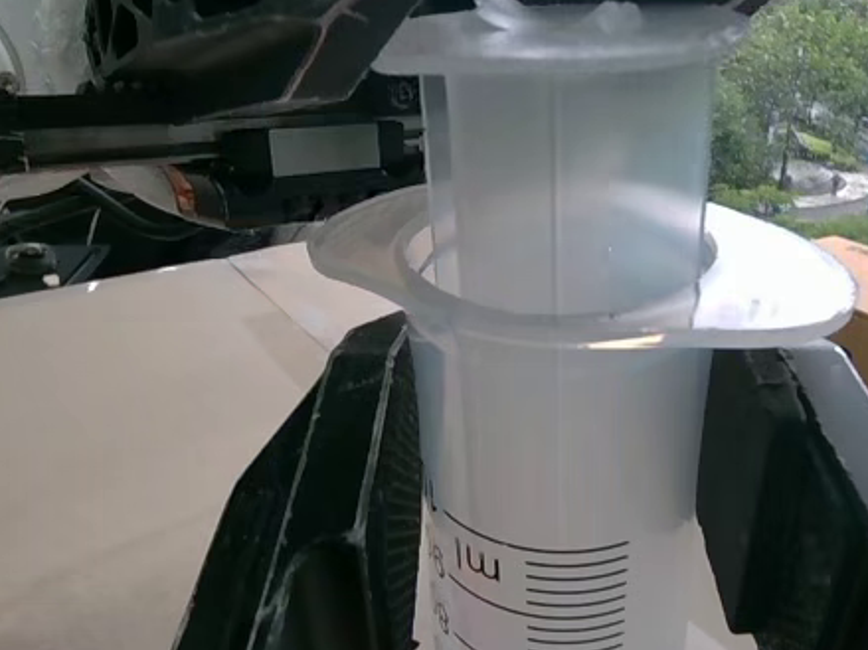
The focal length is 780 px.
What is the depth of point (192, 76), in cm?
8.1
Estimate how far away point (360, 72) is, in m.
0.07
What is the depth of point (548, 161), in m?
0.07
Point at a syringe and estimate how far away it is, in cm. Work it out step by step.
Pixel: (554, 271)
Endpoints: (420, 405), (849, 278)
Size in pixels = sqrt((849 - 420)^2 + (405 - 278)^2) = 447 px
Actual size ≈ 4.5 cm
Depth = focal length * actual size / size in pixels = 780 * 4.5 / 447 = 7.9 cm
